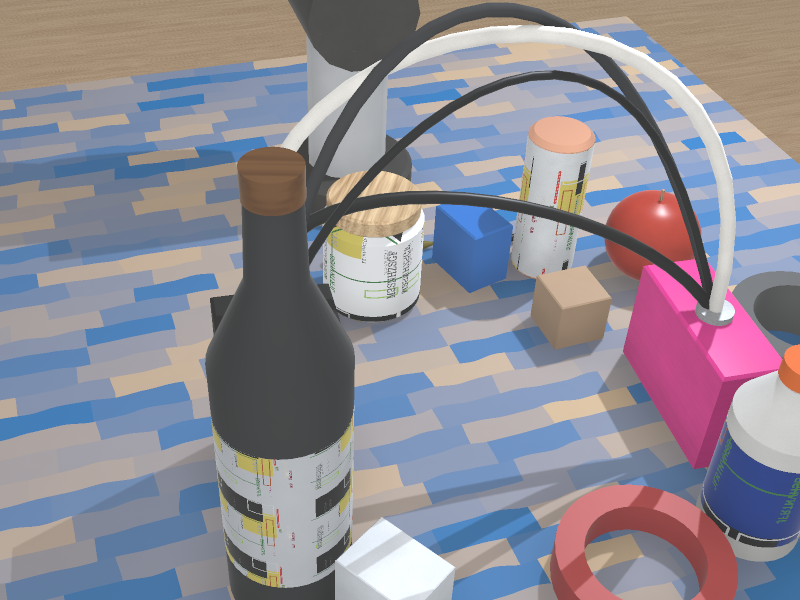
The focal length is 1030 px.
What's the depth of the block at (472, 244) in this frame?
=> 83.2 cm
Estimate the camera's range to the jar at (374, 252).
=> 77.8 cm
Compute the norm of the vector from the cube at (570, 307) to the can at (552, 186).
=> 10.0 cm
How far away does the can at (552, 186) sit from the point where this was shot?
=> 81.6 cm
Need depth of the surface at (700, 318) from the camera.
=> 71.1 cm
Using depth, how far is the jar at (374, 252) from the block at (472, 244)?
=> 9.5 cm
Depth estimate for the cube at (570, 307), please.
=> 78.9 cm
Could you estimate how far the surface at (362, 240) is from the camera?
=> 77.6 cm
